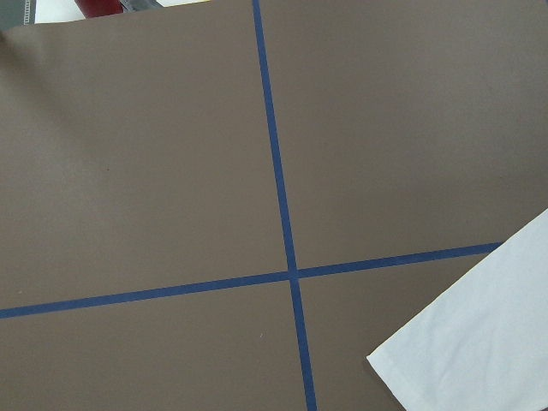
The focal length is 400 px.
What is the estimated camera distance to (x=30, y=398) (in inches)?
16.62

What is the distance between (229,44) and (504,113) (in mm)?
367

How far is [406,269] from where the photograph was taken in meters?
0.442

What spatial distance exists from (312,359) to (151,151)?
0.312m

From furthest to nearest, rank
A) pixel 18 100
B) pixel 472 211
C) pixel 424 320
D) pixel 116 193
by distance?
pixel 18 100 > pixel 116 193 > pixel 472 211 > pixel 424 320

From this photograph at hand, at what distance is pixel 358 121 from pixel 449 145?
11.3cm

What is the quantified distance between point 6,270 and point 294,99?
1.324 ft

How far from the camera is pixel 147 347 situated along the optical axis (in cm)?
43.2

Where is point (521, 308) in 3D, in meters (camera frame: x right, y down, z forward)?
(0.263, 0.107, 0.423)

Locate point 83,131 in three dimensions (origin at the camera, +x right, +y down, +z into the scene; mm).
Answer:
(-247, -99, 515)

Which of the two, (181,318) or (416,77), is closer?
(181,318)

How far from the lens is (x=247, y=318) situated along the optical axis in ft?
1.426

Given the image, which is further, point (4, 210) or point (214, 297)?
point (4, 210)

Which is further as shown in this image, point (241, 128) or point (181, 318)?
point (241, 128)

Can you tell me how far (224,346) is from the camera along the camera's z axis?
0.428m

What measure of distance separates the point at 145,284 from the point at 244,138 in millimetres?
211

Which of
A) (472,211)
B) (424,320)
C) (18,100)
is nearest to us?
(424,320)

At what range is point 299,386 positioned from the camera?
0.412 m

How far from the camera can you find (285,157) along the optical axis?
0.489 meters

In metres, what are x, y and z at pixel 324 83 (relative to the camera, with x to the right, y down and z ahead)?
(0.064, -0.162, 0.517)

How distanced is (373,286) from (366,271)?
0.059ft

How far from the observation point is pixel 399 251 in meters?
0.448

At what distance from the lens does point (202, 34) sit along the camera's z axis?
55.0 centimetres
